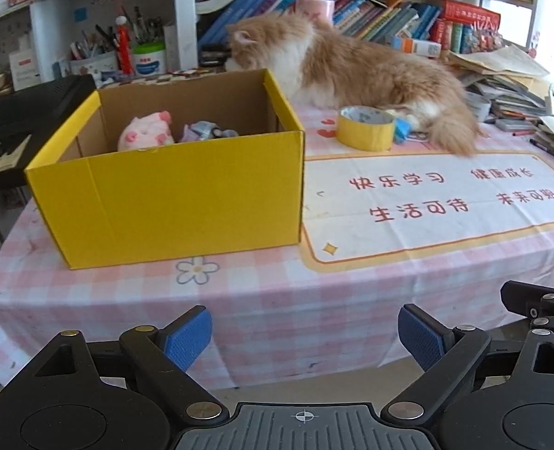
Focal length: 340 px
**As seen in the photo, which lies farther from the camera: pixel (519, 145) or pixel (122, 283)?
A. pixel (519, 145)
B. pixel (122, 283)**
A

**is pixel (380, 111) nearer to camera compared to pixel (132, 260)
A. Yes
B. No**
B

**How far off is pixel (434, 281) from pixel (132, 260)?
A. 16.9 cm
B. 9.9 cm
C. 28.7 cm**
C

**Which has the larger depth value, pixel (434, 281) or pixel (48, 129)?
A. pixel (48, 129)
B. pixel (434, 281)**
A

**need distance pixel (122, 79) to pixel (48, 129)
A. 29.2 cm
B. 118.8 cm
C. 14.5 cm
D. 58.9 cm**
A

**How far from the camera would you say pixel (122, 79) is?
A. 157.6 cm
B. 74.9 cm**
B

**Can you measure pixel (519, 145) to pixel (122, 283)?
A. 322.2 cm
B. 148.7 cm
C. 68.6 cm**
C

